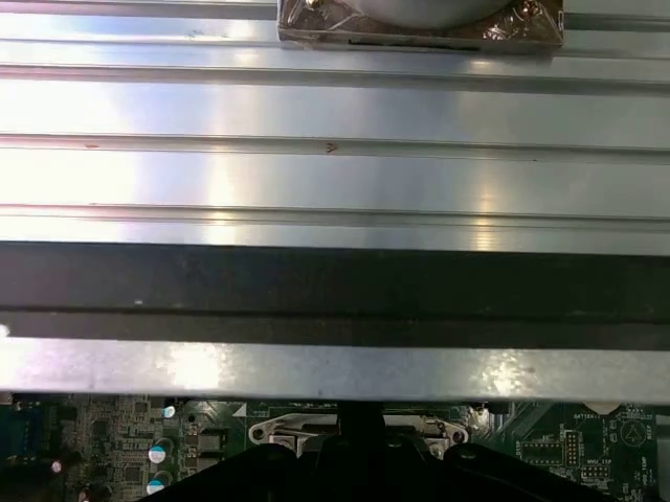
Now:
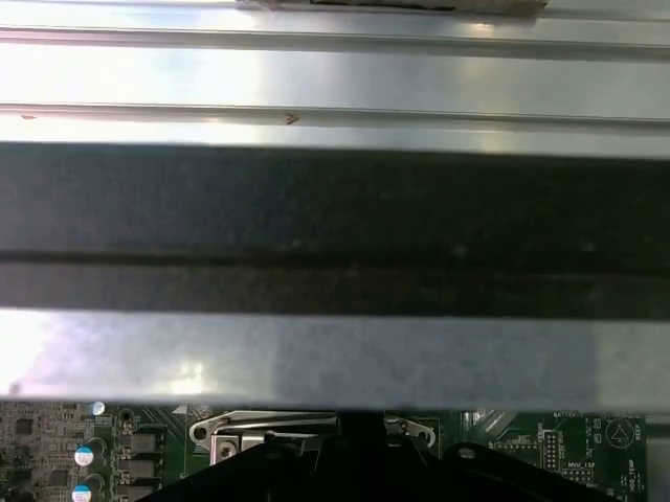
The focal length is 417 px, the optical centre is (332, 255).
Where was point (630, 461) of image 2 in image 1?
[643, 458]
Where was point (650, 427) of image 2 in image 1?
[660, 427]
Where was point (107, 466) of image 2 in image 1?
[174, 464]
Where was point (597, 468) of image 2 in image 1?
[613, 464]
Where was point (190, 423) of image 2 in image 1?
[248, 424]
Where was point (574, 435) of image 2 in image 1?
[592, 435]
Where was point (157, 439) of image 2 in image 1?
[221, 440]
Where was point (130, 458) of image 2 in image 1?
[196, 456]
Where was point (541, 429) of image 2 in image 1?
[563, 429]
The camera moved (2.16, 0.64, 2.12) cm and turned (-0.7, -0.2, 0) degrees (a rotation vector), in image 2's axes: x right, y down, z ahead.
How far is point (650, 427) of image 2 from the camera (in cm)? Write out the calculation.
In image 1: (660, 427)
Lens distortion: small
Without the rotation = (660, 427) rotated by (0.7, 0.2, 0) degrees = (661, 422)
Shift in x = 661 - 650 = 11 px
Pixels from centre = 661 - 332 = 329 px
Depth = (focal length * move right - pixels from centre * move ahead) / shift = (417 * 2.16 - 329 * 2.12) / 11 = (900.72 - 697.48) / 11 = 203.24 / 11 = 18.5 cm
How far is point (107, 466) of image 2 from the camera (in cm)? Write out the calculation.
In image 1: (174, 464)
Lens distortion: small
Without the rotation = (174, 464) rotated by (0.7, 0.2, 0) degrees = (177, 457)
Shift in x = 177 - 107 = 70 px
Pixels from centre = 177 - 332 = -155 px
Depth = (focal length * move right - pixels from centre * move ahead) / shift = (417 * 2.16 - (-155) * 2.12) / 70 = (900.72 - (-328.6)) / 70 = 1229.32 / 70 = 17.6 cm
